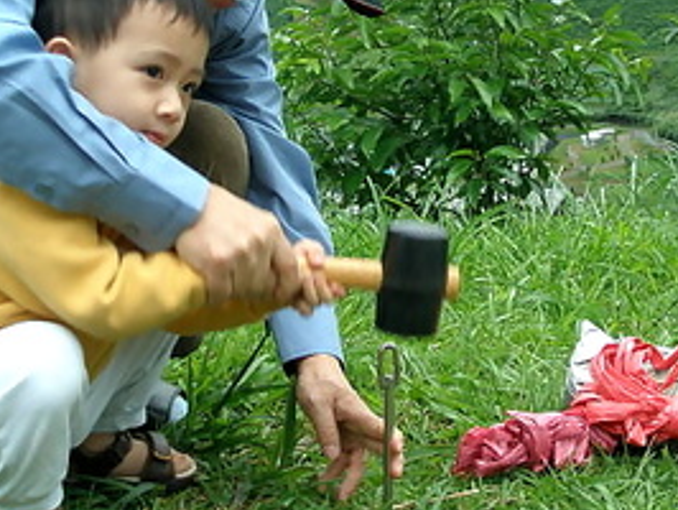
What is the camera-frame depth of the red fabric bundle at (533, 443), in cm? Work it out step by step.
Edges: (454, 458), (614, 440)
Actual size parallel to the image plane ≈ 28.0 cm
Apparent size = √((614 - 454)² + (458 - 440)²) = 161 px
Focal length ≈ 1250 px
Distance from the camera = focal length × actual size / apparent size = 1250 × 28.0 / 161 = 217.4 cm
